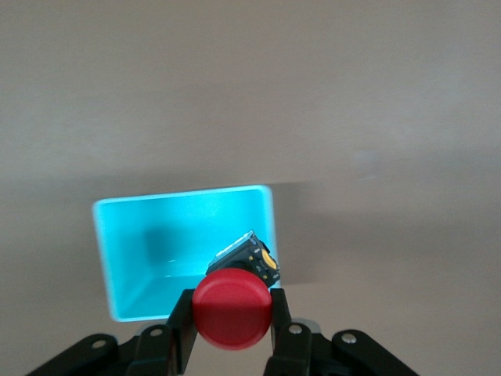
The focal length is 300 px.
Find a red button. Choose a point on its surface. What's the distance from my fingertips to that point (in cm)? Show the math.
Where the fingertips would meet: pixel (233, 306), depth ≈ 16.4 cm
Red button: pixel (232, 301), depth ≈ 13.7 cm
Forward = object depth - fingertip depth = 13.7 - 16.4 = -2.7 cm
Right of the fingertips ≈ 0.1 cm
Down from the fingertips ≈ -1.3 cm
Distance = √(forward² + right² + down²) = √((-2.7)² + 0.1² + (-1.3)²) = 3.0 cm
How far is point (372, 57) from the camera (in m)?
0.297
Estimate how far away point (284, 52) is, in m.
0.297
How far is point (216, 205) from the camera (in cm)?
31.8
